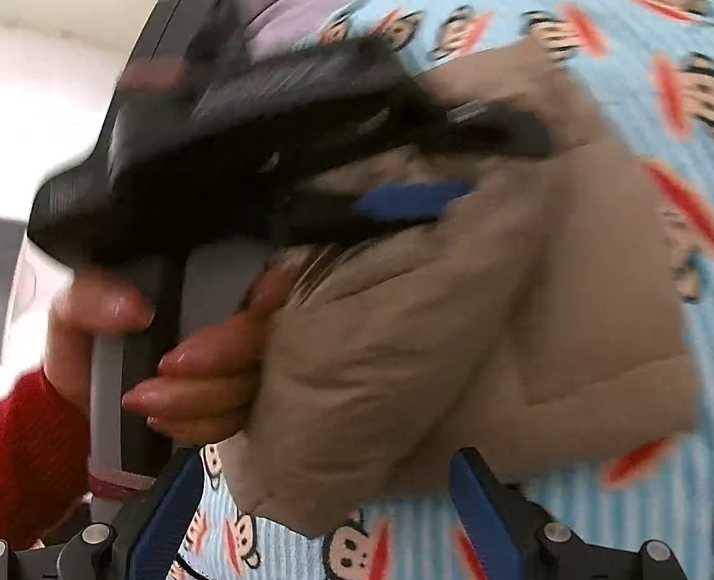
From the lens, the surface at (427, 577) is about 0.7 ft away.
Between the surface at (89, 122) and the surface at (229, 564), the one lying at greater depth is the surface at (89, 122).
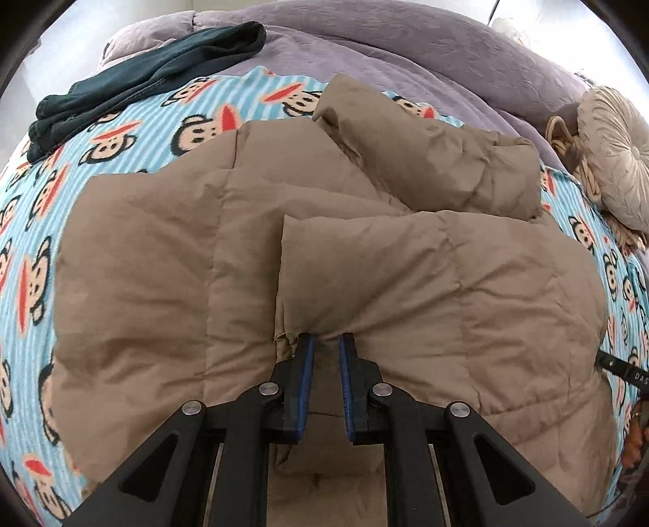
From the lens, the surface at (460, 232) is about 0.4 ft away.
Between the surface at (234, 368) and the surface at (182, 86), the one lying at greater depth is the surface at (182, 86).
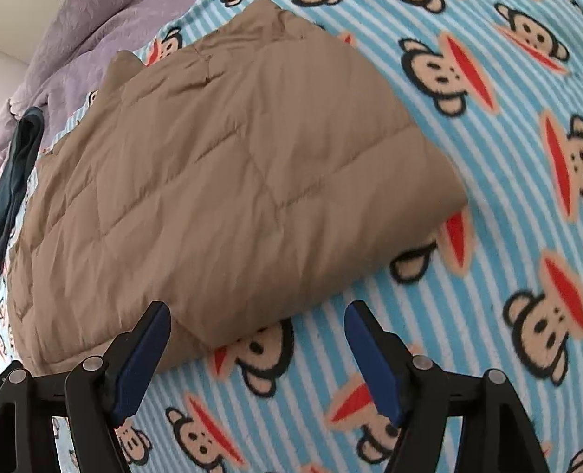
From the lens, the surface at (414, 92) is about 0.6 ft away.
Between the surface at (195, 356) and the surface at (168, 10), the one lying at greater depth is the surface at (168, 10).
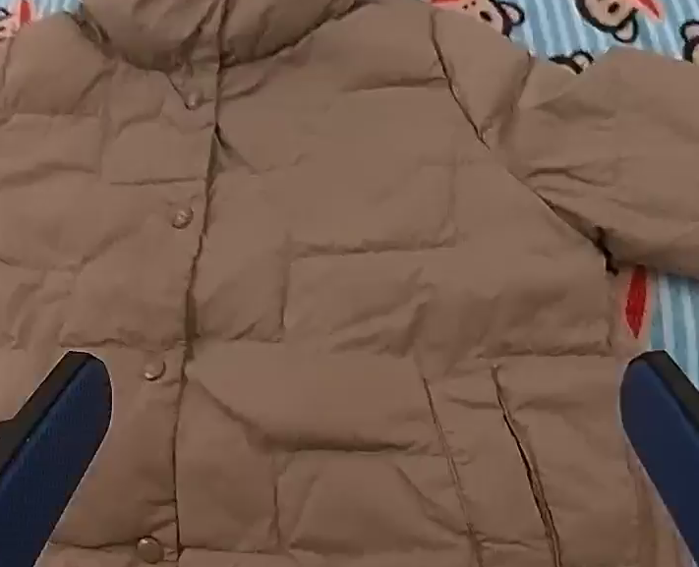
From the lens, the surface at (503, 283) is about 1.1 ft away.
Between the surface at (374, 257) and the surface at (422, 495), the one lying at greater depth is the surface at (374, 257).
